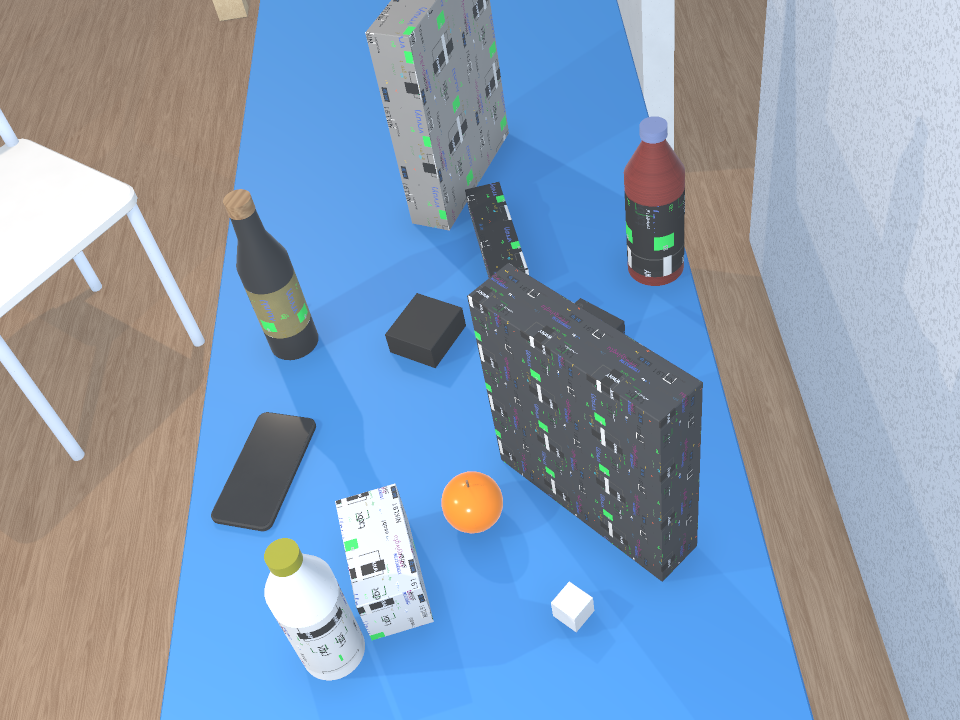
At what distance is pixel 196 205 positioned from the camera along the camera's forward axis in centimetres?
286.8

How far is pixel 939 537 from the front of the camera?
4.872ft

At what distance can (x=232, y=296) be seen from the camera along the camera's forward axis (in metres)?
1.374

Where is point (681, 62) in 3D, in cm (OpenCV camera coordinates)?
(56.5, -83.4, 298.8)

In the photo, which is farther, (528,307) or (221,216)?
(221,216)

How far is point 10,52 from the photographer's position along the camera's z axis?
3.524m

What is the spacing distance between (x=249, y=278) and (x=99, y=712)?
114.7 centimetres

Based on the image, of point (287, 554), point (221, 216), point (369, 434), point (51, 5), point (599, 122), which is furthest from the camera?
point (51, 5)

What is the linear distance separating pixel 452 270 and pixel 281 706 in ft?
1.904

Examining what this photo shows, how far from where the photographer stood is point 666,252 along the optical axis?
124.4 cm

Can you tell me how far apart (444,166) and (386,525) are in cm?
50.9

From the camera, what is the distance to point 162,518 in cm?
221.2

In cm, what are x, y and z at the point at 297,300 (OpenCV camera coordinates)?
(-21.1, -6.9, 123.3)

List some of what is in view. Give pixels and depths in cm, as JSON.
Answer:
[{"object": "cube", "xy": [572, 606], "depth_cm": 99.6}, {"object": "bottle", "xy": [312, 611], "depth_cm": 91.6}]

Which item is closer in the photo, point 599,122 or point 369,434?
point 369,434

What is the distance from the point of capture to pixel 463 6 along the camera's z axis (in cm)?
128.9

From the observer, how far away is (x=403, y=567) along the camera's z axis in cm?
100.0

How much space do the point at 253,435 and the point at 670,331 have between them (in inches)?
19.39
